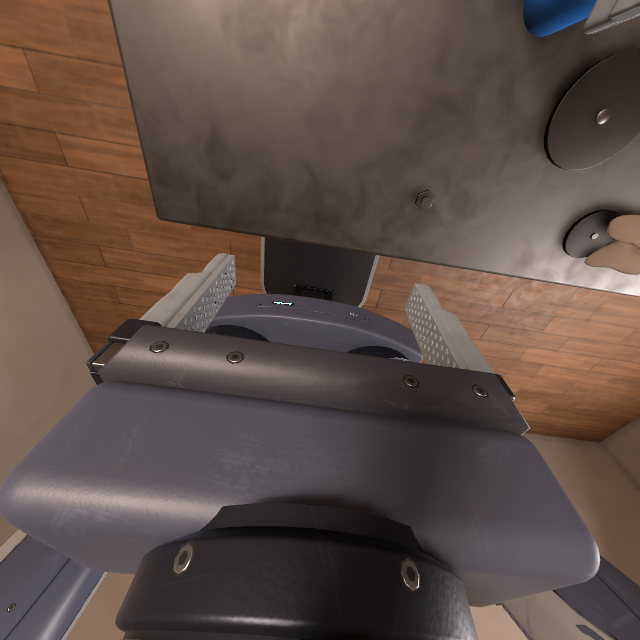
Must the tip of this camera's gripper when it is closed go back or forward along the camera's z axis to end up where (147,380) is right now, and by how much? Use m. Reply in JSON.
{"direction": "back", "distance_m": 0.100}

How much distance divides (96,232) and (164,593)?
1728 millimetres

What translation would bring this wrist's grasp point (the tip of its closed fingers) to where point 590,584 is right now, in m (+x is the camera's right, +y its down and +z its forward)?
(0.189, 0.210, 0.018)

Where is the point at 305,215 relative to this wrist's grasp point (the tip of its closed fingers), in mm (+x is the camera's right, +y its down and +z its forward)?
(-30, -178, 331)

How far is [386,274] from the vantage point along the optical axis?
1.338 metres

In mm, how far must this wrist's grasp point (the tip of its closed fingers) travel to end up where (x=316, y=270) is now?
927

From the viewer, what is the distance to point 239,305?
493 mm

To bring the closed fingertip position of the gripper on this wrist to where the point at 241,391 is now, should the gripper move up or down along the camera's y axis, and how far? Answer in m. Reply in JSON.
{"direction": "down", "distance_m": 0.041}

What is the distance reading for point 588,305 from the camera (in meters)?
1.388

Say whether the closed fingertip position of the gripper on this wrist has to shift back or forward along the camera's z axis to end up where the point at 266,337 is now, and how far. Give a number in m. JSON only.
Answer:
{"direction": "forward", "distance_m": 0.329}

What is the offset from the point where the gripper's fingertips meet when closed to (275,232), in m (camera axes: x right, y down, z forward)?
(-0.092, -0.153, 0.353)

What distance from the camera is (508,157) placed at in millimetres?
423

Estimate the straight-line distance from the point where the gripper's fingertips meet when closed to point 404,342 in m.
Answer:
0.377

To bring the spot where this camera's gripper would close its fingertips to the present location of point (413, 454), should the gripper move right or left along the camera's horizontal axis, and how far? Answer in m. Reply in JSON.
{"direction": "right", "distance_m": 0.018}

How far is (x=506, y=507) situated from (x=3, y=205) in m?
1.954

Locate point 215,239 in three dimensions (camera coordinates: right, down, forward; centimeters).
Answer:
(-52.0, -40.1, 127.1)

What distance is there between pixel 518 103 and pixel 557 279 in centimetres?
35.6

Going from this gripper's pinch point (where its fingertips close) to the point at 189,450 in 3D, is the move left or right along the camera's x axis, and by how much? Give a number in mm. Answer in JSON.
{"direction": "left", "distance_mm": 28}

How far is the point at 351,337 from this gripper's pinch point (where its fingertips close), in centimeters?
32.8

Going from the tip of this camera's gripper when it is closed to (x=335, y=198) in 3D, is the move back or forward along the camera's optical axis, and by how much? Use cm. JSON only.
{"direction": "forward", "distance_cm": 31.0}
